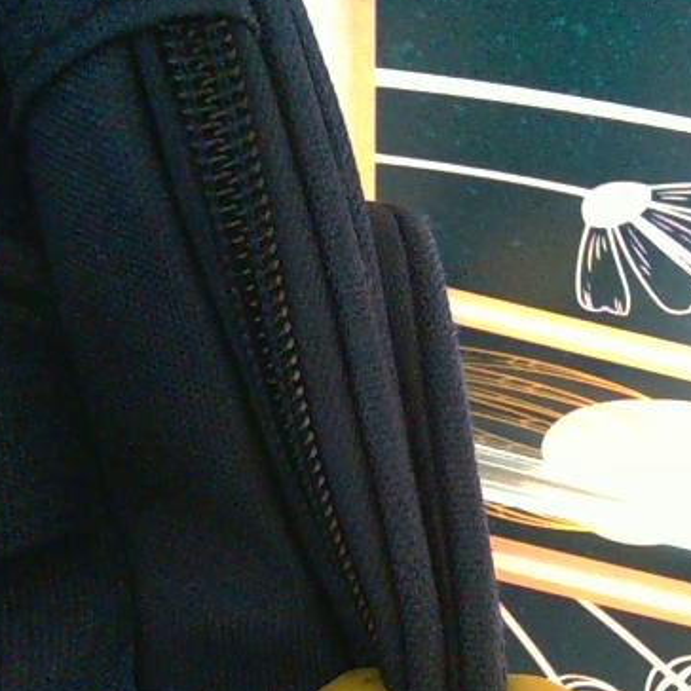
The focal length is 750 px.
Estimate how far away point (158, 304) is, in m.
0.090
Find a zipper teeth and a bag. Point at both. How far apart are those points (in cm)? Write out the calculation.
Zipper teeth: at (198, 48), depth: about 8.1 cm
Bag: at (152, 488), depth: about 10.2 cm
Gap across the image: about 5.1 cm
Depth gap = 10.2 - 8.1 = 2.1 cm
Distance = sqrt(gap across the image^2 + depth gap^2) = sqrt(5.1^2 + 2.1^2) = 5.5 cm
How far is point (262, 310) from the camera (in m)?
0.084
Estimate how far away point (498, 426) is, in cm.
69.7
